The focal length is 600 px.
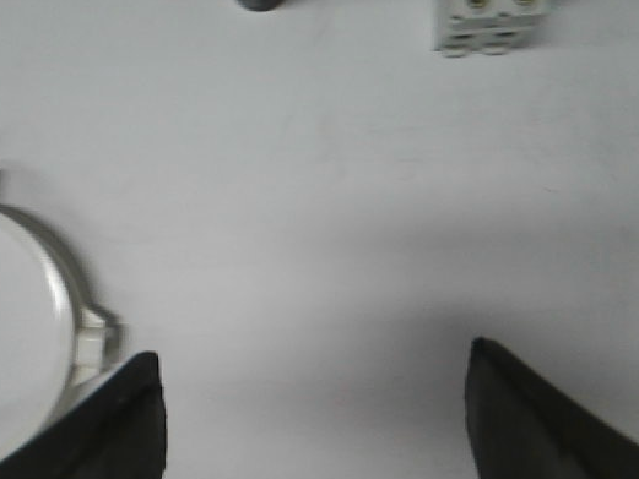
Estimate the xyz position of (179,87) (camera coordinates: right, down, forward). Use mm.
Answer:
(-64, -70, 275)

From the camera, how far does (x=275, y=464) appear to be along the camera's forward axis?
26.9 centimetres

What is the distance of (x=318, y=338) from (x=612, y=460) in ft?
0.66

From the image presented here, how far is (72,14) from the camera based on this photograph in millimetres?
277

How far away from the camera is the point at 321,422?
0.883ft

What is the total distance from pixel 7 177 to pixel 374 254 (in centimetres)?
17.1

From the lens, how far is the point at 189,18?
0.28 meters

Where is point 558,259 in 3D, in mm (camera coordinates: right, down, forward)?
(105, 9, 270)

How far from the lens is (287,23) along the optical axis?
27.5cm

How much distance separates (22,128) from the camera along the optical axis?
0.28 m

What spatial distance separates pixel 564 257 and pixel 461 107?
81mm

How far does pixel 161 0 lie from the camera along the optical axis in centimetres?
27.6

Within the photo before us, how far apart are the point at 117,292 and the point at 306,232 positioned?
9.0 centimetres

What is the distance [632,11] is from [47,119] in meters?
0.27

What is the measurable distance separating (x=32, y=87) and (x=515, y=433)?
263 mm

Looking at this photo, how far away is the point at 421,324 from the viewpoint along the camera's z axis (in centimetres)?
27.0

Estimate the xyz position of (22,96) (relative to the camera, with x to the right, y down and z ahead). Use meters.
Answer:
(-0.136, -0.066, 0.276)

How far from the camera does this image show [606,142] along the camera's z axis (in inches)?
10.65
